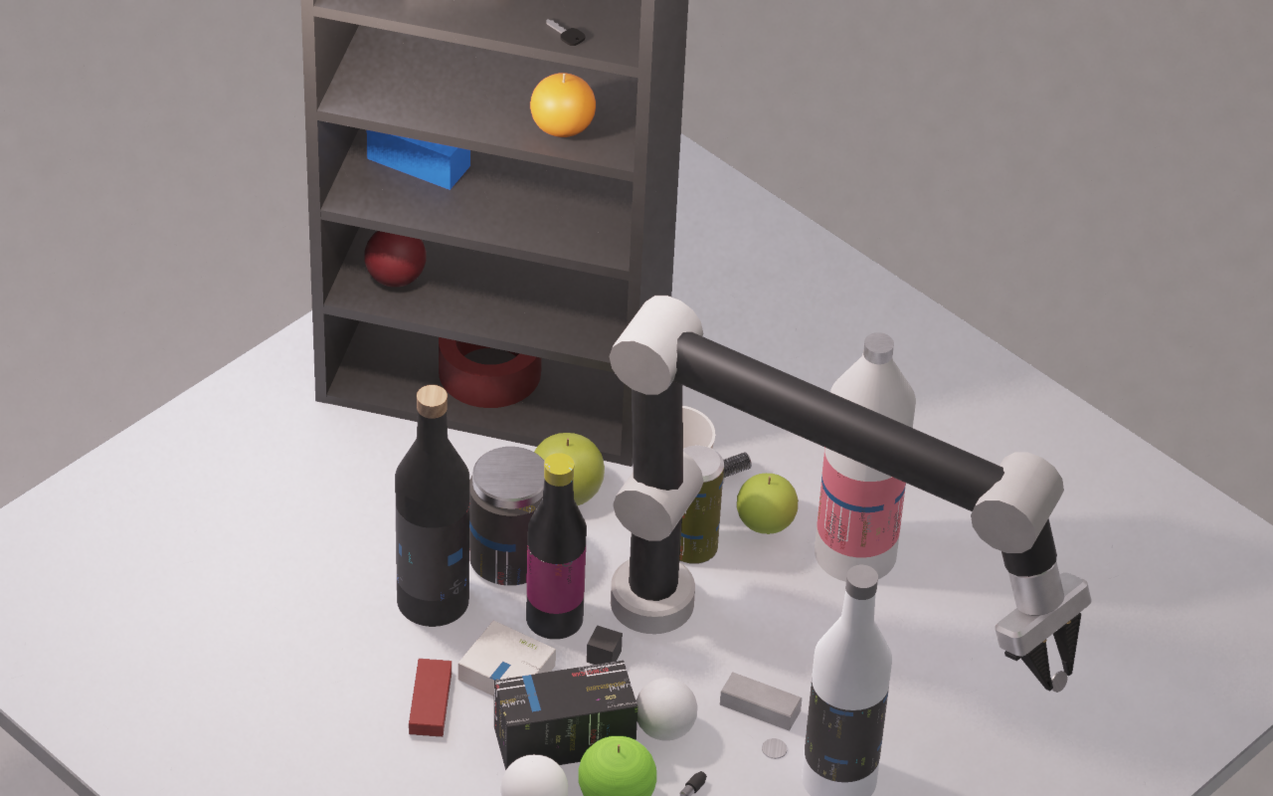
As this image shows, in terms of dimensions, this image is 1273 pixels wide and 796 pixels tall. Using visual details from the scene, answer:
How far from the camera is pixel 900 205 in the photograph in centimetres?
566.9

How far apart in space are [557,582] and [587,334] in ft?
1.016

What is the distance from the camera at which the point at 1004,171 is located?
5.733 m

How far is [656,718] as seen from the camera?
3741 mm

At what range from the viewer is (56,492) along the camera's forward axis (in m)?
3.999

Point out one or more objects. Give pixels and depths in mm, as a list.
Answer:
- key (568,34): 3693 mm
- box (503,658): 3818 mm

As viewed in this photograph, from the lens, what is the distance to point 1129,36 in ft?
19.612

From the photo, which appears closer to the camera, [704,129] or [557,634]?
[557,634]

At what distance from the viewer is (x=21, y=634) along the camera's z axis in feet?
12.645

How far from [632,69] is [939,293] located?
1927mm

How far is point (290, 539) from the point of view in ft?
12.998

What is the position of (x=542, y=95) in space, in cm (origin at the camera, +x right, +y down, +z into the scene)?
(-9.5, -30.5, 376.0)

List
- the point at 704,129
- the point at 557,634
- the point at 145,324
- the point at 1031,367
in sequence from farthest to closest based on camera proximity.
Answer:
the point at 704,129, the point at 145,324, the point at 1031,367, the point at 557,634

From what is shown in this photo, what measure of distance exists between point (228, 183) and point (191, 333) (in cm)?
33.1

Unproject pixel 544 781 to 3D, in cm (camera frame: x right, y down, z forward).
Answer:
(-9.0, 37.6, 366.0)

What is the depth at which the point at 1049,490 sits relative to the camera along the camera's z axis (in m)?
3.568

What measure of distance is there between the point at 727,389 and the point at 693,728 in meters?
0.390

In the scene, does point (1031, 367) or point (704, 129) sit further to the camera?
point (704, 129)
